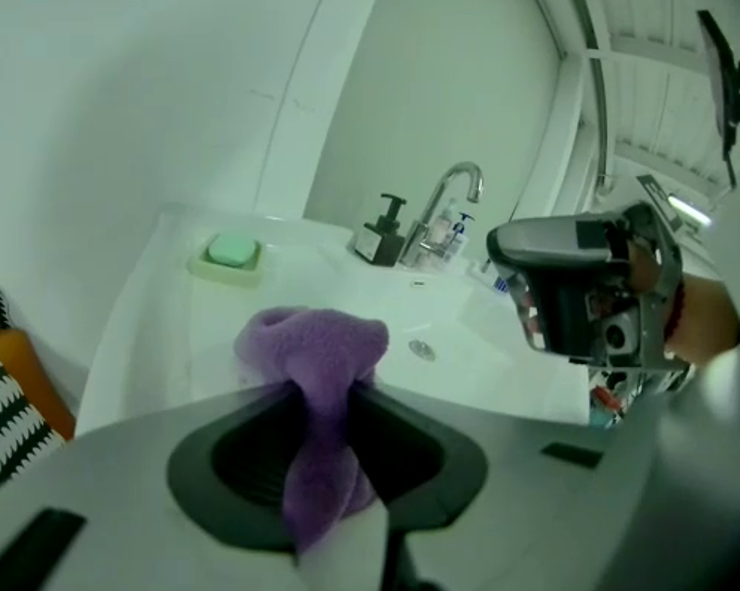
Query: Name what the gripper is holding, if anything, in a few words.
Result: A purple cloth
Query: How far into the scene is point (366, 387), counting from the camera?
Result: 4.1 in
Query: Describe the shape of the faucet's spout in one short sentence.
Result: The spout is a tall tube that curves over at the top like a hook.
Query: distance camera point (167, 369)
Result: 4.2 in
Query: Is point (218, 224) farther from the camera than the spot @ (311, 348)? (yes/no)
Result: yes
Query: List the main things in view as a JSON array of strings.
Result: ["purple cloth", "white sink", "faucet", "black pump bottle", "clear pump bottle", "green soap", "soap dish", "drain", "hand-held gripper device"]
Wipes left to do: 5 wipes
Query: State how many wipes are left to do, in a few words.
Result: 5 wipes
